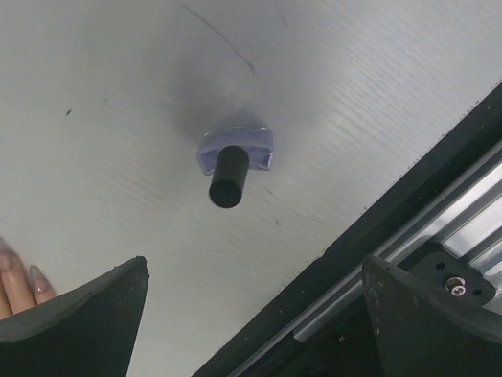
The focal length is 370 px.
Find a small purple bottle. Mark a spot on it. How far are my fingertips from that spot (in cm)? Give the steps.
Where the fingertips would meet: at (254, 263), depth ≈ 14.9 cm
Small purple bottle: at (232, 151), depth ≈ 17.7 cm
Ahead = object depth - fingertip depth = 17.7 - 14.9 = 2.8 cm
Right of the fingertips ≈ -1.1 cm
Down from the fingertips ≈ -5.0 cm
Distance = √(ahead² + right² + down²) = √(2.8² + (-1.1)² + (-5.0)²) = 5.8 cm
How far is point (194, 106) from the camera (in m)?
0.207
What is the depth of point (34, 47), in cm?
19.3
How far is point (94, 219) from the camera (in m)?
0.249
